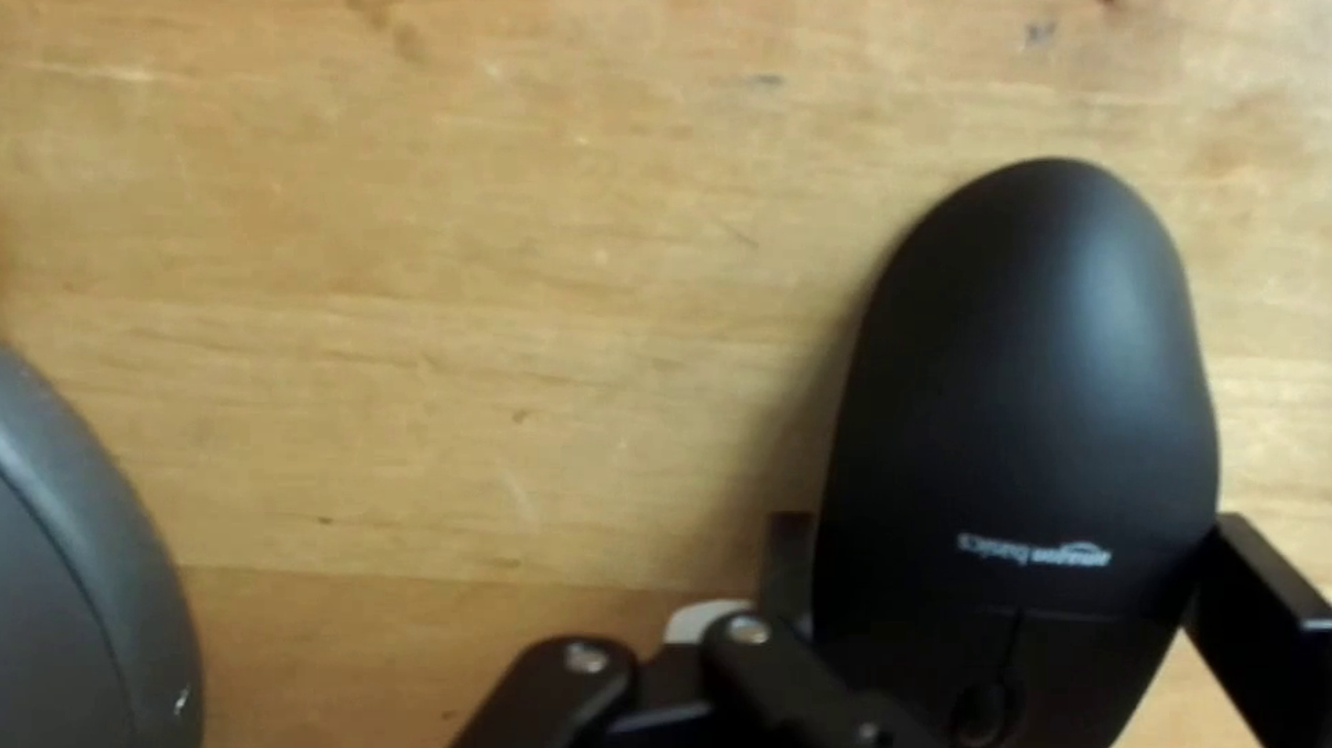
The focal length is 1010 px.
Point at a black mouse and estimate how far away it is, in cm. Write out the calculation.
Pixel: (1016, 519)
Edges: (838, 420), (1215, 511)
Span in pixels = √((1215 - 838)² + (511 - 420)²) = 388 px
Real span ≈ 5.7 cm
Depth = focal length × real span / span in pixels = 1010 × 5.7 / 388 = 14.8 cm
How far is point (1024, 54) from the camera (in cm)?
14.9
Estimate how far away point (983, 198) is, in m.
0.148
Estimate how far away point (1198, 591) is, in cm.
15.9
